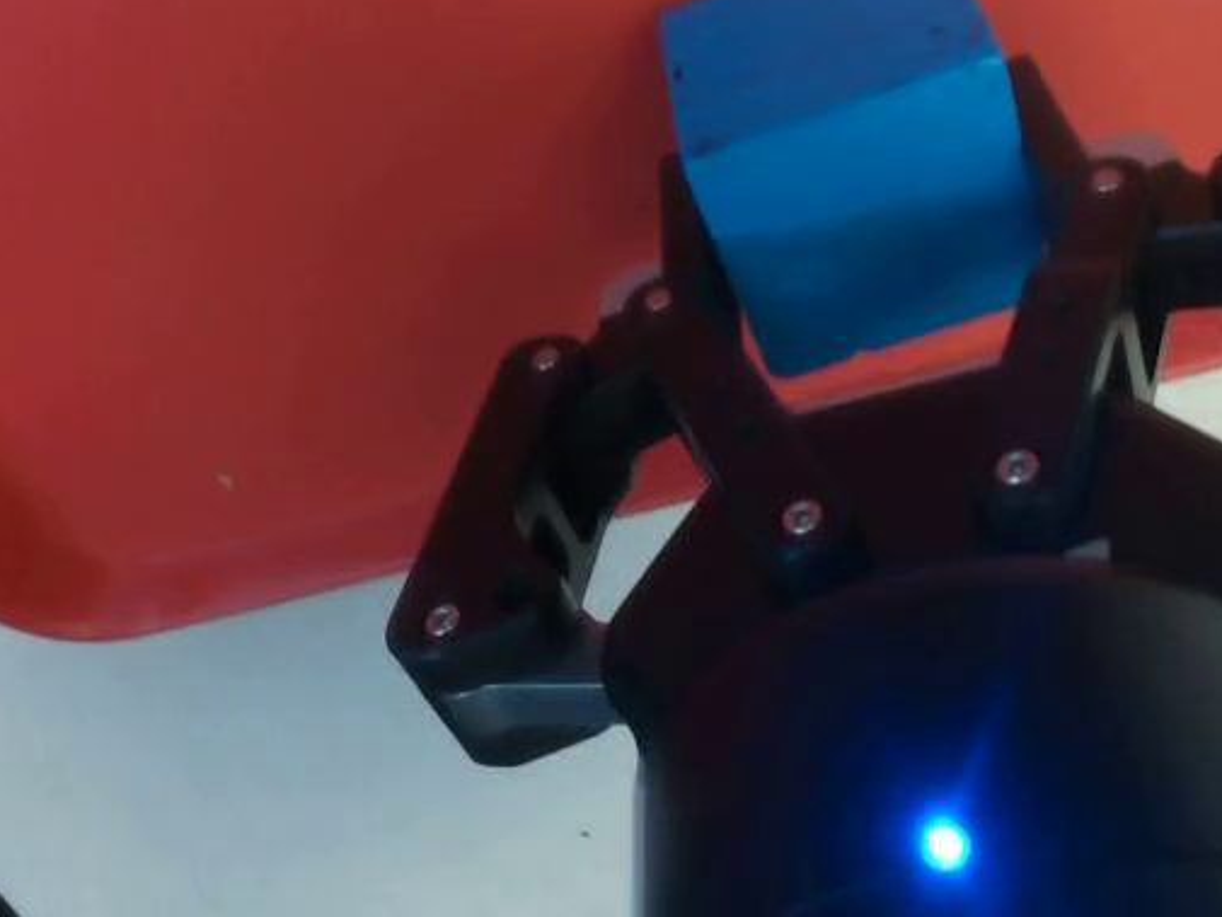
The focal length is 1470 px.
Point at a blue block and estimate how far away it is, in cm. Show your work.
Position in the image: (855, 180)
Opposite edges: (701, 207), (1012, 92)
Span in the image = √((1012 - 701)² + (207 - 92)²) = 332 px
True span ≈ 4.5 cm
Depth = focal length · true span / span in the image = 1470 · 4.5 / 332 = 19.9 cm
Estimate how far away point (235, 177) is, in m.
0.286
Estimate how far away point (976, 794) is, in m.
0.104
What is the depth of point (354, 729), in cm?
40.7
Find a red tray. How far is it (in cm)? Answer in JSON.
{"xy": [240, 119], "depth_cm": 27.7}
